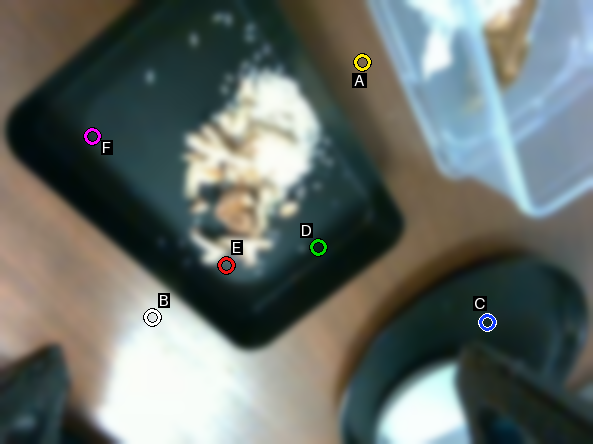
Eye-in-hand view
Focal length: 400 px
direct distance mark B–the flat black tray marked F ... 167 mm.
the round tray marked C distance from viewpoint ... 516 mm.
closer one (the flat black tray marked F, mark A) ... The flat black tray marked F.
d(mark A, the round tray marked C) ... 368 mm.
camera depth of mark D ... 379 mm.
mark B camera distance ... 351 mm.
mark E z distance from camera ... 353 mm.
